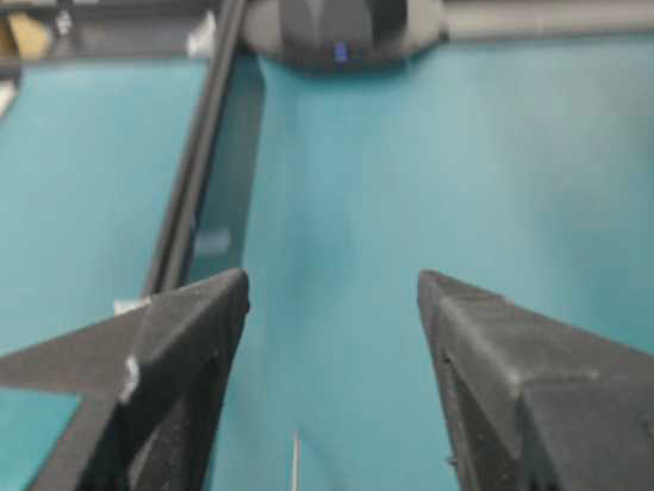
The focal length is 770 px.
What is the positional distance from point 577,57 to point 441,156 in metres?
0.21

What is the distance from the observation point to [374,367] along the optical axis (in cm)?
43.2

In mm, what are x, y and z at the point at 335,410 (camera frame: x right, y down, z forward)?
(4, 88, 411)

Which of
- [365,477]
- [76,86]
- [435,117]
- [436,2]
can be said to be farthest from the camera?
[436,2]

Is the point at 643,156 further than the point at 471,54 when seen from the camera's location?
No

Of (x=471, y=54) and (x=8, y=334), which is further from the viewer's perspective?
(x=471, y=54)

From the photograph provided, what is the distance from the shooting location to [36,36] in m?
1.77

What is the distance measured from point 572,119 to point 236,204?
28.3 centimetres

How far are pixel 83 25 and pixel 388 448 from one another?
666 millimetres

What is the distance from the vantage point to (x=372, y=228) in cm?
53.3

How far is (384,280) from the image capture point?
1.605 feet

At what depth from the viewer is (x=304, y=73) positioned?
72.1 cm

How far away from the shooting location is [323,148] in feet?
2.03

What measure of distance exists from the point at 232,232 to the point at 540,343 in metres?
0.45

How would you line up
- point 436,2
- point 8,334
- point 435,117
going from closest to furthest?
point 8,334 < point 435,117 < point 436,2

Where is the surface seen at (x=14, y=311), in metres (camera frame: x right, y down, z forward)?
(-0.196, 0.042, 0.488)

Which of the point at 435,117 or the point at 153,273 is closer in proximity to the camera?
the point at 153,273

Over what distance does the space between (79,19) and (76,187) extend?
37.6cm

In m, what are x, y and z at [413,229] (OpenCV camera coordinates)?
(0.059, -0.011, 0.529)

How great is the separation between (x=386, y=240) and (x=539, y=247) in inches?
3.94

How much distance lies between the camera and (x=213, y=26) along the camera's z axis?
0.82 metres

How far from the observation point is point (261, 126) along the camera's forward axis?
2.129 ft

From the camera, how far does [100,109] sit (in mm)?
689
